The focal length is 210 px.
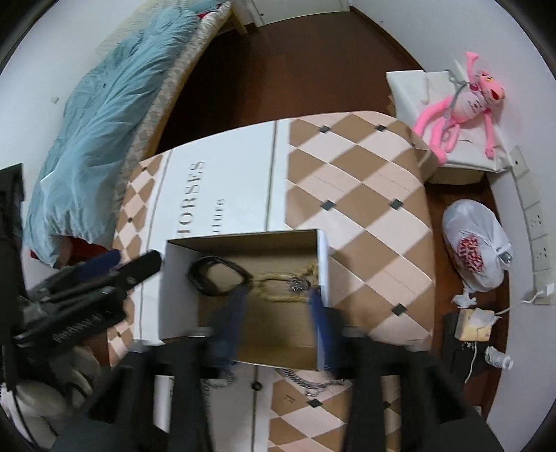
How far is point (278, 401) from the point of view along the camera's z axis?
0.208m

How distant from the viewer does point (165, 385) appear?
0.254 metres

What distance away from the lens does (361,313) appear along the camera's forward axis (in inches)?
8.24

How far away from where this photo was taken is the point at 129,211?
1.248ft

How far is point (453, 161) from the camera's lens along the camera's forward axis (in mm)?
416

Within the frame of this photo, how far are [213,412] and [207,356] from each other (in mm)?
272

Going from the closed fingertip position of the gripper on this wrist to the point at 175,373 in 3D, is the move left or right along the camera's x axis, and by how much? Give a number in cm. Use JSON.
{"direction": "left", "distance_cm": 3.3}

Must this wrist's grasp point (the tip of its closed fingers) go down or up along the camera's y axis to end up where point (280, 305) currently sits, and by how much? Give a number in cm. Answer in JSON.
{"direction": "down", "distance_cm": 4.2}

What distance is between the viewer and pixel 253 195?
0.943ft

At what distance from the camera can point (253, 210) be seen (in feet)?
0.922

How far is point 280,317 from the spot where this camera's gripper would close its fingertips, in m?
0.120

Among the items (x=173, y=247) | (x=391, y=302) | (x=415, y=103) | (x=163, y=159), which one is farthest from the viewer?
(x=415, y=103)

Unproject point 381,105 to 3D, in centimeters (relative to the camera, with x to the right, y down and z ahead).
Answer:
(47.6, -59.4, 75.4)

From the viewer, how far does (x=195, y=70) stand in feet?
4.398

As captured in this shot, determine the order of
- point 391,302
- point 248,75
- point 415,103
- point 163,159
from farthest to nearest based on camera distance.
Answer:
point 248,75 → point 415,103 → point 163,159 → point 391,302

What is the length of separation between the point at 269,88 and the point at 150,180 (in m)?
0.948

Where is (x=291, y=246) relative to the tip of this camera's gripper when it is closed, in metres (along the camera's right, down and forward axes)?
(0.016, -0.026, 0.104)

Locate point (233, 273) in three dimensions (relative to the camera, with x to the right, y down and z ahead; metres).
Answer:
(-0.054, 0.047, 0.265)

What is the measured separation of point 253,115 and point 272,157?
826 mm

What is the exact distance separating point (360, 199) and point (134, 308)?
40.6 cm

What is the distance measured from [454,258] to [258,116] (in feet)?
3.309

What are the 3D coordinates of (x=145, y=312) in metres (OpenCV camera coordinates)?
(-0.225, 0.131, 0.302)

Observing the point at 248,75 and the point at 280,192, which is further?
the point at 248,75

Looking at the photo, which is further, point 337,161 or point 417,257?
point 337,161

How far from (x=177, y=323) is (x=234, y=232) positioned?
0.460ft

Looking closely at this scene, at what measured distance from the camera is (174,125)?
3.768ft

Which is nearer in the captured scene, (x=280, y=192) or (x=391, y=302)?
(x=391, y=302)
